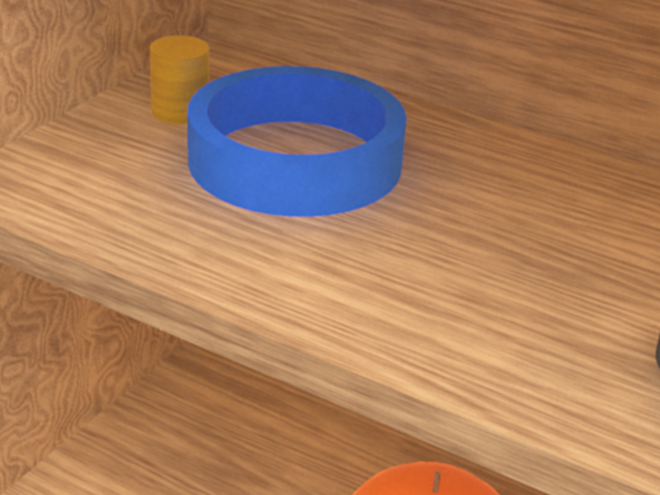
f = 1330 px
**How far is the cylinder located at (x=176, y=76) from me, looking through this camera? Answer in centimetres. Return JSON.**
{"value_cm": 59}

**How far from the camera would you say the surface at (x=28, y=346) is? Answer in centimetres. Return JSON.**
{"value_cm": 64}

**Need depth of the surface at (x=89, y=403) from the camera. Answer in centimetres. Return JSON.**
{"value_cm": 70}

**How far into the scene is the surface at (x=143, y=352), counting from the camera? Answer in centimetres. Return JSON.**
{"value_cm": 73}

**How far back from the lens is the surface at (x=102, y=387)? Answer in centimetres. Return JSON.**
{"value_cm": 71}

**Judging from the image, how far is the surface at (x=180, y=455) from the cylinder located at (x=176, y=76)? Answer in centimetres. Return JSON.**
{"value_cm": 21}

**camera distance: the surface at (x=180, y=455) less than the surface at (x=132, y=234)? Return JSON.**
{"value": false}

